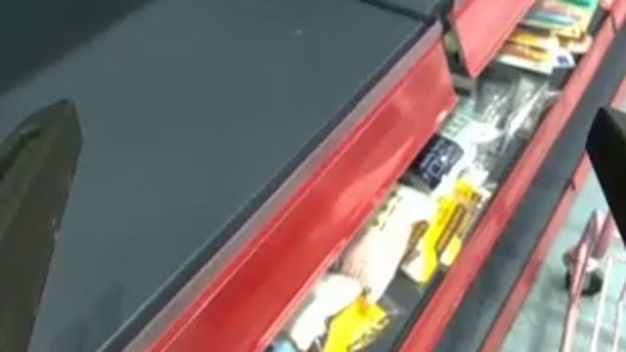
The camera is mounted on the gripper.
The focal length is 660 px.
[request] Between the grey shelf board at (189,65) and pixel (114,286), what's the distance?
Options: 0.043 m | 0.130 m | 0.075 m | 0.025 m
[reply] 0.130 m
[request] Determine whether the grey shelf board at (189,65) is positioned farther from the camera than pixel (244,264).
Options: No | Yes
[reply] Yes
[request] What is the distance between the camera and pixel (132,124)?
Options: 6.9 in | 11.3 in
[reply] 11.3 in
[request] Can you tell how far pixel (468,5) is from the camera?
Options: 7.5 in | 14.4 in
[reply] 14.4 in
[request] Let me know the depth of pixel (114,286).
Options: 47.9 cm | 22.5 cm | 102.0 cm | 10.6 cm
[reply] 22.5 cm
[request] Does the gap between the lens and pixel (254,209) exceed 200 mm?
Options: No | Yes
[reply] Yes
